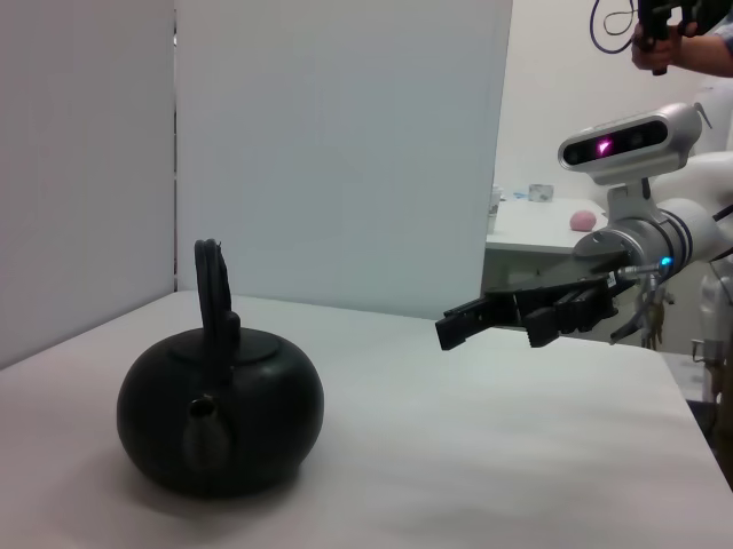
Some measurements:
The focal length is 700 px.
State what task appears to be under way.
A robot arm seems to be set up to reach for or handle a black teapot on a white table.
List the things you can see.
A black teapot, a white table, white partitions, a robot arm with a black gripper and a camera, a pink round object on a table behind, and a person's hand holding a dark device.
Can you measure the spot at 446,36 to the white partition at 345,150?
17.4 centimeters.
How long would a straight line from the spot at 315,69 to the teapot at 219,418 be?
56.6 centimeters.
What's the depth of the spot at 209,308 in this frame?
42.2 centimeters.
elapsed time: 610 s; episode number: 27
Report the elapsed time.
610 s
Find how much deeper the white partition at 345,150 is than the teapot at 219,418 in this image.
48.0 centimeters.
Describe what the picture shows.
A black teapot sits on a white table in front of white partitions, while a robot arm with a black gripper and a mounted camera extends in from the right and a person's hand holds a dark device at the top right.
